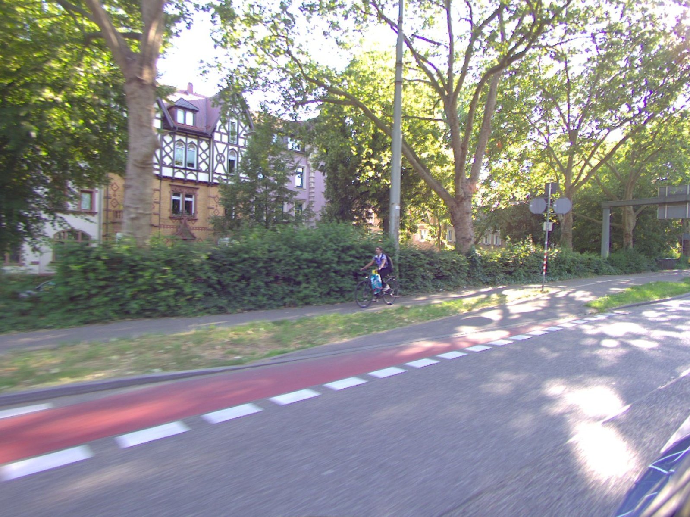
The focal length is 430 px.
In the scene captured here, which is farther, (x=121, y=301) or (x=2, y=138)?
(x=2, y=138)

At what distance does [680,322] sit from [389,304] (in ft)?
20.9

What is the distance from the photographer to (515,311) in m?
11.0

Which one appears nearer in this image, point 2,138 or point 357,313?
point 357,313

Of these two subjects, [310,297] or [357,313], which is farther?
[310,297]

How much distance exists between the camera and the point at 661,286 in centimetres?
1823

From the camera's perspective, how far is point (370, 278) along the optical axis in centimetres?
1126

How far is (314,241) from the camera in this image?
459 inches

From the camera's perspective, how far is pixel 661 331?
872cm

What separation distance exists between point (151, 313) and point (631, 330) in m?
9.51

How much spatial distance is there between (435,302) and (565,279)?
12425mm

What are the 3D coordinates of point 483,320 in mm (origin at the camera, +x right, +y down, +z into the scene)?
(3009, 1312, 9592)

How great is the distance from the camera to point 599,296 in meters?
14.5

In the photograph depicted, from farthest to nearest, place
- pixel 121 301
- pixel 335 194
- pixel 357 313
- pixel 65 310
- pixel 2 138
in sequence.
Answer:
1. pixel 335 194
2. pixel 2 138
3. pixel 357 313
4. pixel 121 301
5. pixel 65 310

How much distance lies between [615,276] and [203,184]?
29.4 metres

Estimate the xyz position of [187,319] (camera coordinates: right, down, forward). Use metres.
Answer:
(-3.16, 1.17, 8.41)

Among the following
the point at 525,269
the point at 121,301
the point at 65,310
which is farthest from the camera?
the point at 525,269

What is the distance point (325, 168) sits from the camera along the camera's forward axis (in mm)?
30184

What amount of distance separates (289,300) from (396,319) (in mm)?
2807

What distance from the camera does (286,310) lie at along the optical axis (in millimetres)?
9906

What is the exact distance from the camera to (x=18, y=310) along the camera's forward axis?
290 inches

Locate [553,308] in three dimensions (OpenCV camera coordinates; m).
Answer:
(5.57, 1.29, 11.85)

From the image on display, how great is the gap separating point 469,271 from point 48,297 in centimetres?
1411
